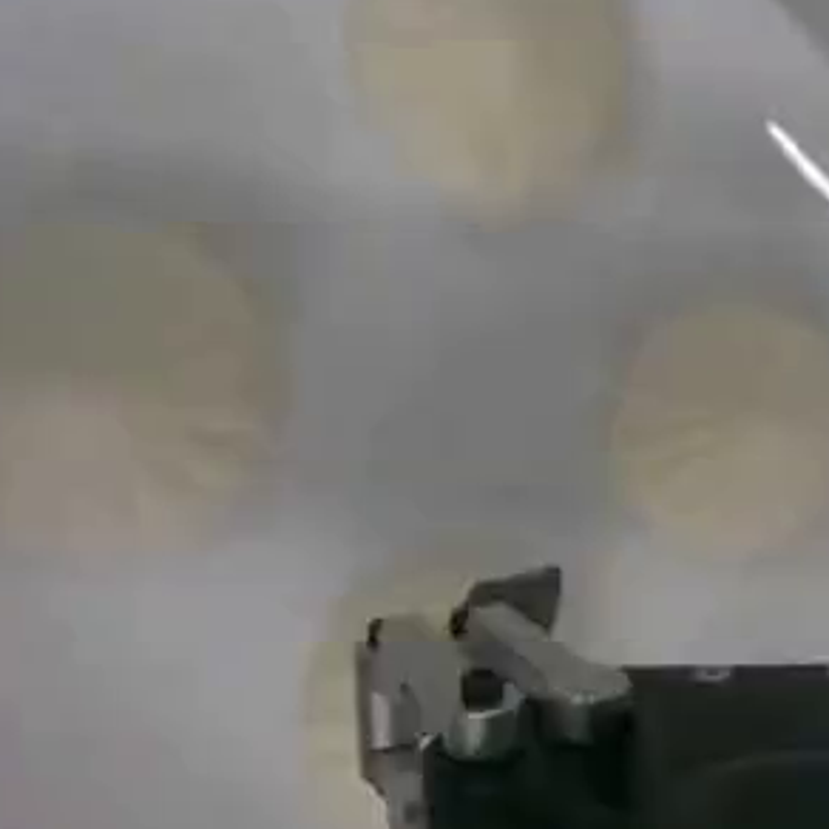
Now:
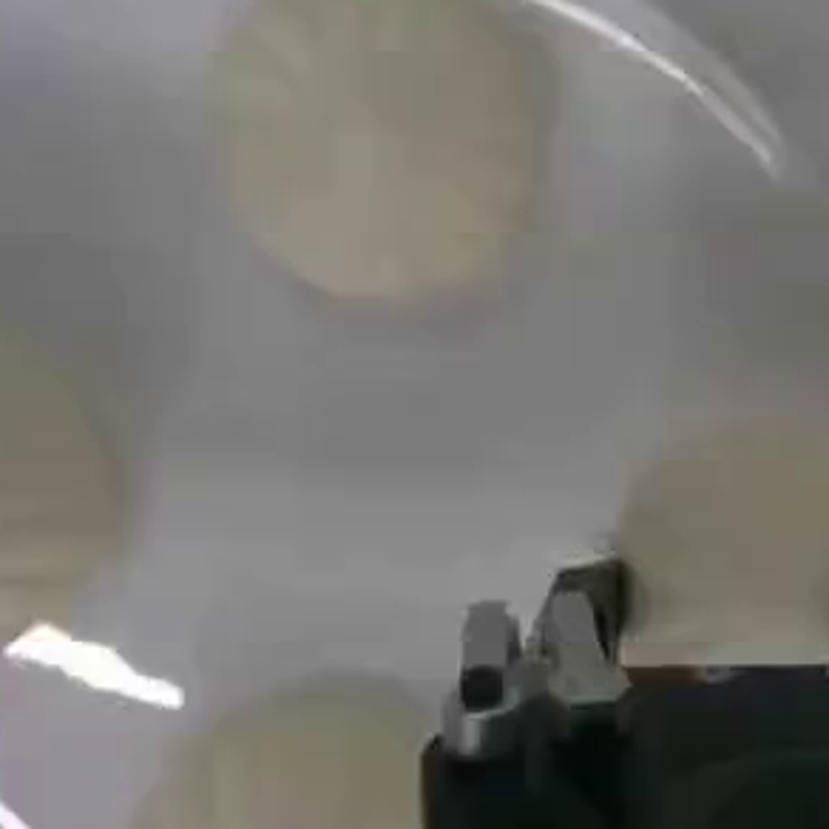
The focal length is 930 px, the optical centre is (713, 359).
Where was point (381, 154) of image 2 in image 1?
[488, 74]
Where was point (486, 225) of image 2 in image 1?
[579, 136]
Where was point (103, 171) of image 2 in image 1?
[254, 88]
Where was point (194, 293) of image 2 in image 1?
[333, 196]
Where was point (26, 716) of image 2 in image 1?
[207, 573]
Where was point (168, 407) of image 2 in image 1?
[316, 296]
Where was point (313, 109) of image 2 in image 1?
[430, 34]
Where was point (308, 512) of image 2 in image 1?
[439, 388]
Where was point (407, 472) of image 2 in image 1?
[522, 353]
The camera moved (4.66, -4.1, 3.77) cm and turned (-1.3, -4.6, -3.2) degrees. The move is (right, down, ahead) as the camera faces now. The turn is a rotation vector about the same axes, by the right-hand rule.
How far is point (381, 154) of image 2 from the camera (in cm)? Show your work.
Match in image 1: (488, 74)
Lens distortion: small
With the camera's turn undone = (488, 74) rotated by (1.3, 4.6, 3.2) degrees = (581, 45)
Disparity in x = 581 - 381 = 200 px
Pixels from centre = 581 - 713 = -132 px
Depth = (focal length * move right - pixels from centre * move ahead) / disparity = (930 * 4.66 - (-132) * 3.77) / 200 = (4333.8 - (-497.64)) / 200 = 4831.44 / 200 = 24.2 cm
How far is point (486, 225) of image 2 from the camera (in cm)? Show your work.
Match in image 1: (579, 136)
Lens distortion: small
With the camera's turn undone = (579, 136) rotated by (1.3, 4.6, 3.2) degrees = (667, 110)
Disparity in x = 667 - 486 = 181 px
Pixels from centre = 667 - 713 = -46 px
Depth = (focal length * move right - pixels from centre * move ahead) / disparity = (930 * 4.66 - (-46) * 3.77) / 181 = (4333.8 - (-173.42)) / 181 = 4507.22 / 181 = 24.9 cm
